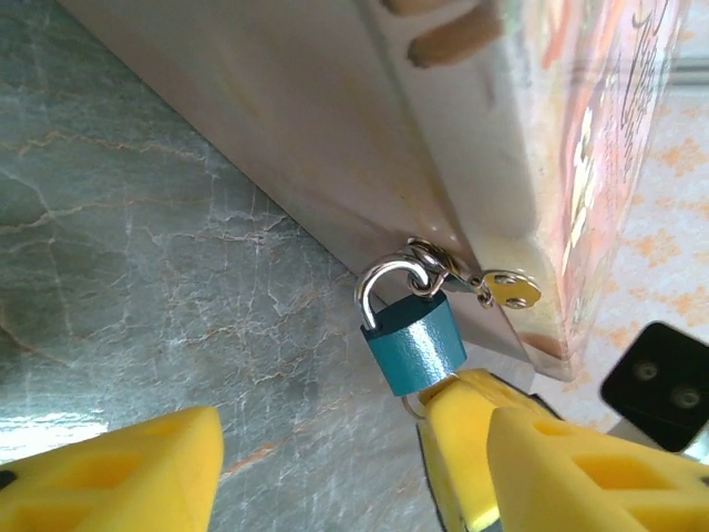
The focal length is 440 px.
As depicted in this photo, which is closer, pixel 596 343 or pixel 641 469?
pixel 641 469

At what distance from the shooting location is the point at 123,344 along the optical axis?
11.0 cm

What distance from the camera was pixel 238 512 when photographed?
163 mm

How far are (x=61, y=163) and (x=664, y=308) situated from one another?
2.422ft

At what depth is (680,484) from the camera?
61mm

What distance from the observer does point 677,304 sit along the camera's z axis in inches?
24.04

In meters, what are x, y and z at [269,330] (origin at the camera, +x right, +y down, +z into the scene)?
(-0.028, 0.022, 0.152)

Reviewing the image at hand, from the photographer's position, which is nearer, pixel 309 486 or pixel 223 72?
pixel 223 72

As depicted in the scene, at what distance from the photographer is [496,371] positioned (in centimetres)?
42.2

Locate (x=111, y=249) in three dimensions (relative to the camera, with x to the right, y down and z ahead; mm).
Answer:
(-56, -4, 102)

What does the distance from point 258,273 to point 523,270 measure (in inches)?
3.22

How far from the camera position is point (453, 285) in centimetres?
12.1

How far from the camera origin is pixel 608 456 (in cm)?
7.1

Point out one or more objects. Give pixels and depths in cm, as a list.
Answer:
- hasp [438, 265]: 10.9 cm
- small blue padlock [412, 338]: 11.5 cm
- pink tin box [465, 145]: 6.6 cm

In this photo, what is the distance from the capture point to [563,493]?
0.063 m

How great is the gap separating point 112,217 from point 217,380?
0.062m

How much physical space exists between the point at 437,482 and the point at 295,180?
0.107 meters
